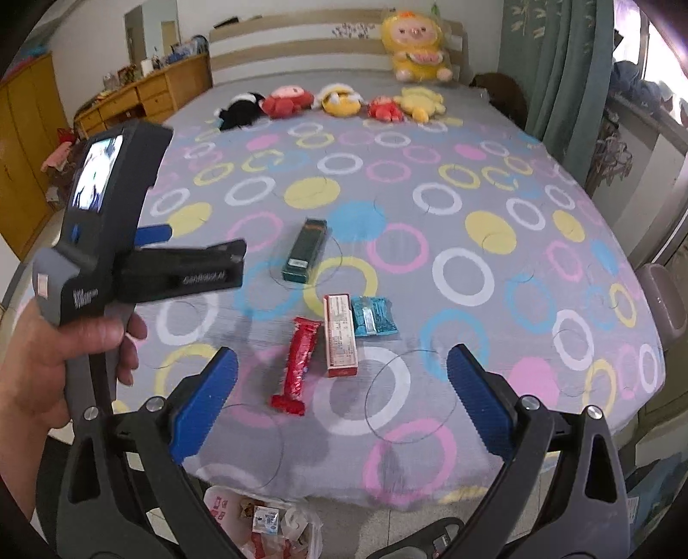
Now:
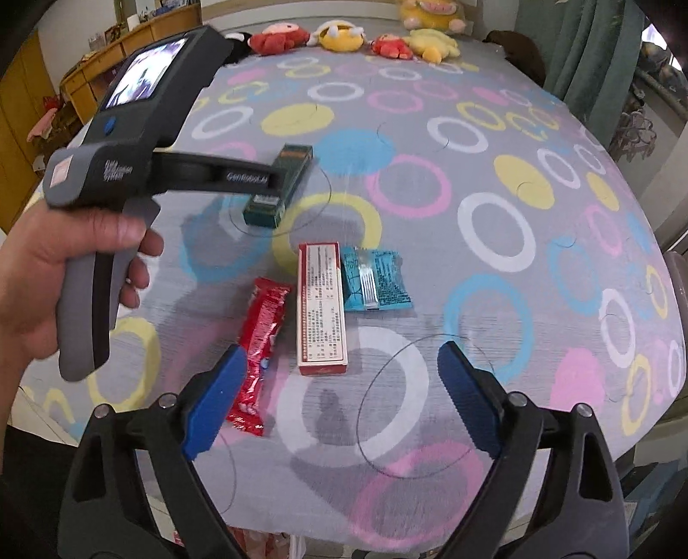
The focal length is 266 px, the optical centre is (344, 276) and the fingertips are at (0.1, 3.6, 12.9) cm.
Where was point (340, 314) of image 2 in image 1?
[352, 338]
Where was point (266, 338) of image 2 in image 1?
[306, 354]
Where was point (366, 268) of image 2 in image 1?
[367, 309]
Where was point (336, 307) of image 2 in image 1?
[350, 334]
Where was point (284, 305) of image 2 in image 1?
[316, 333]
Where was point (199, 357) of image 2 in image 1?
[257, 369]
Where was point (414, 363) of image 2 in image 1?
[400, 368]
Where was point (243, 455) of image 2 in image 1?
[289, 430]
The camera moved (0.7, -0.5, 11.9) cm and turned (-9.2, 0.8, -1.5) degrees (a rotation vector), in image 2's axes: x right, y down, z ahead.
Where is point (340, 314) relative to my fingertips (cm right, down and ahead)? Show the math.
Match in image 1: (352, 338)
Lens distortion: small
Corrected for the turn = (352, 338) rotated by (9.2, -0.8, 1.5) degrees = (347, 294)
Parallax in y = 294 - 314 = -20 px
Pixels from centre = 294 - 276 = 18 px
Depth = (focal length * move down - pixels from centre * move ahead) / parallax = (266 * (-0.5) - 18 * 11.9) / (-20) = (-133 - 214.2) / (-20) = -347.2 / (-20) = 17.4 cm
Right of the camera = (x - centre x) * depth / focal length = (340 - 344) * 17.4 / 266 = -0.3 cm
Down from the camera = (y - centre y) * depth / focal length = (314 - 276) * 17.4 / 266 = 2.5 cm
Offset = (right, down, depth) - fingertips = (-0.3, 2.5, 17.4) - (0.1, 3.6, 12.9) = (-0.4, -1.1, 4.5) cm
Is that point where the fingertips would close? no
